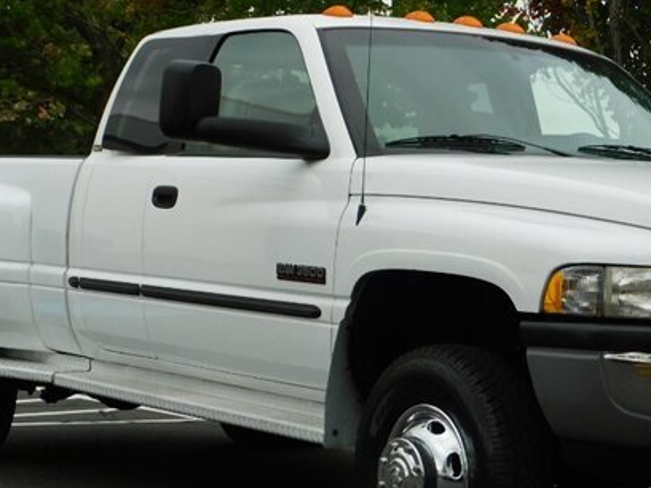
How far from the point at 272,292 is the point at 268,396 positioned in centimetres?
43

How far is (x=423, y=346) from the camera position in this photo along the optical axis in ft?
20.6

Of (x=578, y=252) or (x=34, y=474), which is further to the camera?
(x=34, y=474)

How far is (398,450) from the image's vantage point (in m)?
6.05

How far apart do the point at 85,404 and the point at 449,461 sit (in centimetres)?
721

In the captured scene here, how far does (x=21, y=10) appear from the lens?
24.5m

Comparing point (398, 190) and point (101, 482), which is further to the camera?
point (101, 482)

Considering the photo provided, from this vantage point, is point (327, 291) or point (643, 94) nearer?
point (327, 291)

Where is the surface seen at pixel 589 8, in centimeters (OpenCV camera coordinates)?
(269, -240, 1841)

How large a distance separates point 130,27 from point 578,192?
20348 millimetres

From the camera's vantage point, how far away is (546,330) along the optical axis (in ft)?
18.2

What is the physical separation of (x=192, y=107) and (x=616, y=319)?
6.32ft

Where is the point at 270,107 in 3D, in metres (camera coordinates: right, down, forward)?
(-0.21, -0.53, 7.14)

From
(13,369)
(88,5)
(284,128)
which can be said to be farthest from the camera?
(88,5)

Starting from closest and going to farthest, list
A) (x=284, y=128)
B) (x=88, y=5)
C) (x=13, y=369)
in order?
(x=284, y=128)
(x=13, y=369)
(x=88, y=5)

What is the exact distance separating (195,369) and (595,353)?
2.24 m

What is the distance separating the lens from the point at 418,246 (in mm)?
6025

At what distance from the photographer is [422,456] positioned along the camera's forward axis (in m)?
5.95

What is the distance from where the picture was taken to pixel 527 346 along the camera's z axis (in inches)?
221

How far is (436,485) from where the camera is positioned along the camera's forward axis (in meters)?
5.91

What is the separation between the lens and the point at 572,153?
6.75 m

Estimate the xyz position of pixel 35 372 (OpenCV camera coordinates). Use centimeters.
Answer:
(-128, 57, 813)

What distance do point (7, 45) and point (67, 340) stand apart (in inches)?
720
